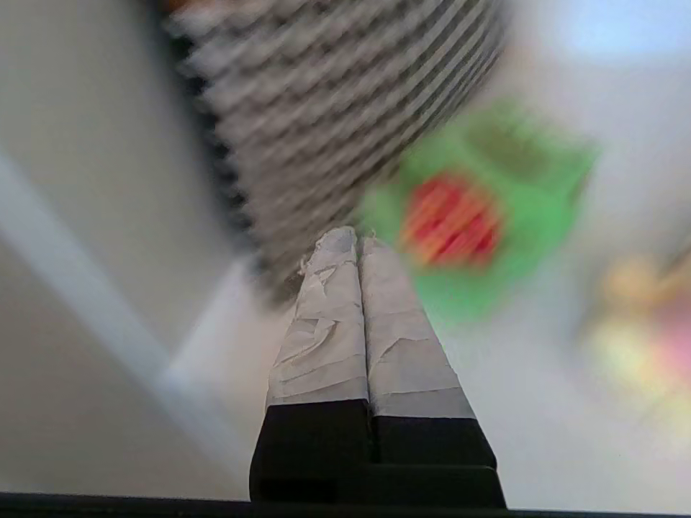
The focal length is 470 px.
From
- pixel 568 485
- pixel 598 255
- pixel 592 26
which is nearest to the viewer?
pixel 568 485

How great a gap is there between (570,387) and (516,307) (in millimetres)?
65

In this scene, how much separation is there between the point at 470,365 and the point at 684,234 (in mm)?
203

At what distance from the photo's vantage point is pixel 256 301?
0.362 metres

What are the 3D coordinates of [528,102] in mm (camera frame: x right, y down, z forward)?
(188, -162, 502)

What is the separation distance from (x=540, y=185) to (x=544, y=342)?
111mm

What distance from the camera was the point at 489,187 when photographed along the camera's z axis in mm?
348

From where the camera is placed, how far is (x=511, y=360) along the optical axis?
32.1 centimetres

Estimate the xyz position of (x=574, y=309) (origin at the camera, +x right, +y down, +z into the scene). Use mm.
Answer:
(160, 36, 343)

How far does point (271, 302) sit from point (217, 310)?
0.142 ft

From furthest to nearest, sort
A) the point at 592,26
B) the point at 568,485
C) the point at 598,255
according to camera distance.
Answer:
1. the point at 592,26
2. the point at 598,255
3. the point at 568,485

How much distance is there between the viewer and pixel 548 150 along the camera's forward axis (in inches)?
13.96

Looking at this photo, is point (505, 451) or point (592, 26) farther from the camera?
point (592, 26)

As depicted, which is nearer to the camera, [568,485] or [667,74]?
[568,485]

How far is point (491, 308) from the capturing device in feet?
1.131

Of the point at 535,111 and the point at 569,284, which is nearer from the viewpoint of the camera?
the point at 569,284

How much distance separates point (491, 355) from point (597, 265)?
0.115m

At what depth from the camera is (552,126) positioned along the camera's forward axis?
0.474 metres

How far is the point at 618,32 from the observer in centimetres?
49.2

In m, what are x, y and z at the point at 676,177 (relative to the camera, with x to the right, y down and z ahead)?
(0.276, -0.068, 0.415)

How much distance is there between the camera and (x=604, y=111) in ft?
1.575

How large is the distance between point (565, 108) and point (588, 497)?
369 millimetres

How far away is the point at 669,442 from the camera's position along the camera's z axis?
0.281 metres
